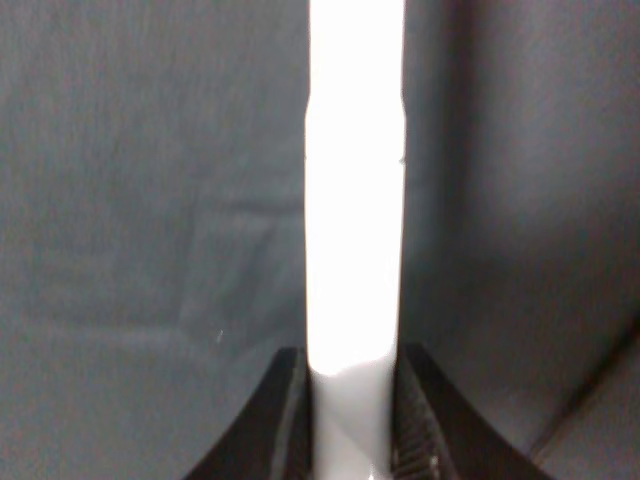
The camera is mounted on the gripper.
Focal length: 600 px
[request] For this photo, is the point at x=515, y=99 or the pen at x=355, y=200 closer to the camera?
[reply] the pen at x=355, y=200
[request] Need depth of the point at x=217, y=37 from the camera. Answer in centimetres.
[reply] about 15.3 centimetres
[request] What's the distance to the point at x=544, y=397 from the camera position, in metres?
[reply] about 0.186 metres
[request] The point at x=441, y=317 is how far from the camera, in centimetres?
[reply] about 17.8 centimetres
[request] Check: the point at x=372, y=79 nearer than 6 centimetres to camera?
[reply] no
